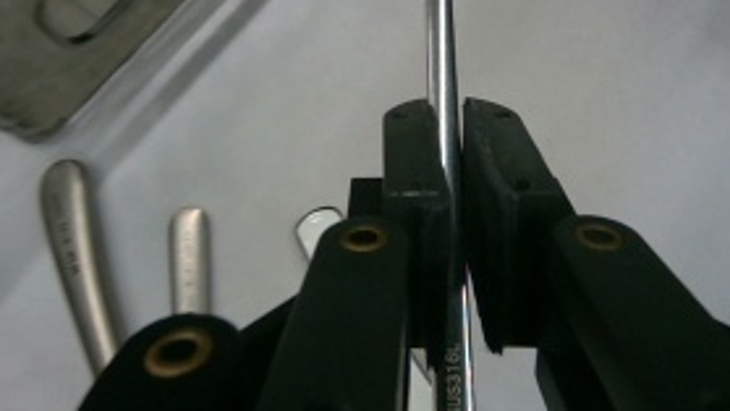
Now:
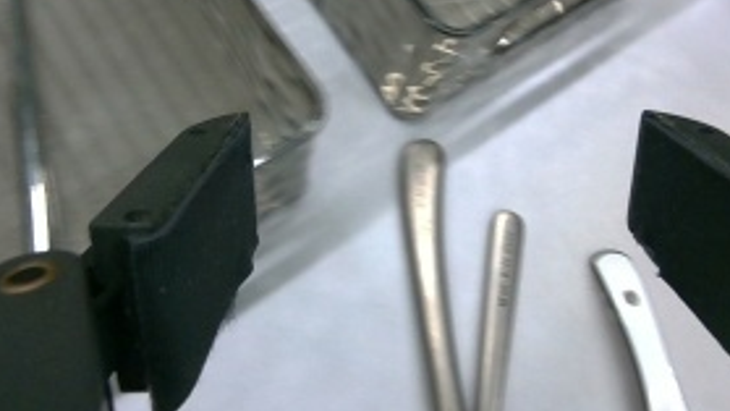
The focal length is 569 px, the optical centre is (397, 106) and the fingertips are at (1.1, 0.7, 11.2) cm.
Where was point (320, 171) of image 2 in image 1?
out of view
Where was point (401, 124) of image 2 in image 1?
[39, 148]
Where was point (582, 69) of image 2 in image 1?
[256, 4]
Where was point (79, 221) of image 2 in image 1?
out of view
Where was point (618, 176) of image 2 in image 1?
[318, 118]
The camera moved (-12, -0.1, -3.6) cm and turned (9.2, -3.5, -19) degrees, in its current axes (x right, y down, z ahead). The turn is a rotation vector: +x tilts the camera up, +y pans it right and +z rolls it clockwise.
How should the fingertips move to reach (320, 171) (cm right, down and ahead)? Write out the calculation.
Match in image 1: out of view, so can't triangulate
Depth by eye ≈ 22.7 cm
Right of the camera = (x − centre x) × depth ÷ focal length = (320 − 397) × 22.7 ÷ 569 = -3.1 cm
Down from the camera = (y − centre y) × depth ÷ focal length = (171 − 106) × 22.7 ÷ 569 = 2.6 cm
From the fingertips = (right, down, depth) − fingertips = (-3.1, 2.6, 22.7) − (1.1, 0.7, 11.2) = (-4.2, 1.9, 11.5) cm
Between the fingers? no
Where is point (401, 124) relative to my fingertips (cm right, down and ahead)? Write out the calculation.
Match in image 1: (39, 148)
Lens distortion: small
Corrected for the turn = (39, 148) rotated by (-9.2, 3.5, 19) degrees = (74, 125)
Disparity in x = 74 − 401 = -327 px
Pixels from centre = 74 − 397 = -323 px
Depth = (focal length × move right − pixels from centre × move ahead) ÷ disparity = (569 × (-12) − (-323) × (-3.6)) ÷ (-327) = (-6828 − 1162.8) ÷ (-327) = -7990.8 ÷ (-327) = 24.4 cm
Right of the camera = (x − centre x) × depth ÷ focal length = (401 − 397) × 24.4 ÷ 569 = 0.2 cm
Down from the camera = (y − centre y) × depth ÷ focal length = (124 − 106) × 24.4 ÷ 569 = 0.8 cm
From the fingertips = (right, down, depth) − fingertips = (0.2, 0.8, 24.4) − (1.1, 0.7, 11.2) = (-0.9, 0.1, 13.2) cm
Between the fingers? no
